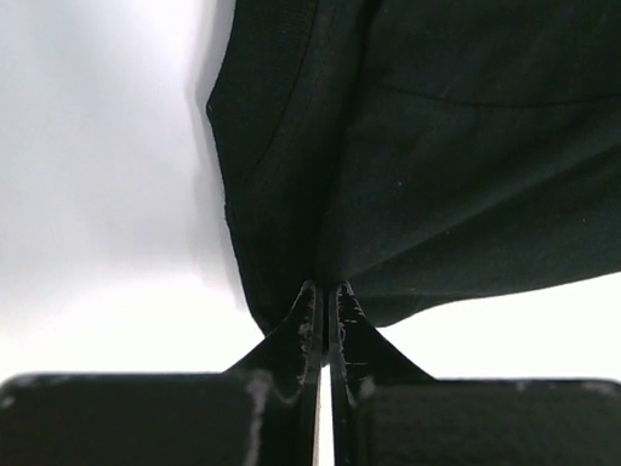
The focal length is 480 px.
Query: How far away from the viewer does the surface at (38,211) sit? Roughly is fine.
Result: About 6 inches.
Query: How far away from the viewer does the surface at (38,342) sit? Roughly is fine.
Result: About 6 inches.
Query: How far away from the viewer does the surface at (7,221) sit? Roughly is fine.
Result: About 6 inches.
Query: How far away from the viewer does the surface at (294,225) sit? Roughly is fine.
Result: About 6 inches.
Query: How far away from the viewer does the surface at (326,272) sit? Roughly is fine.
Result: About 6 inches.
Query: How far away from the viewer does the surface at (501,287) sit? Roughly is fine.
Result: About 7 inches.
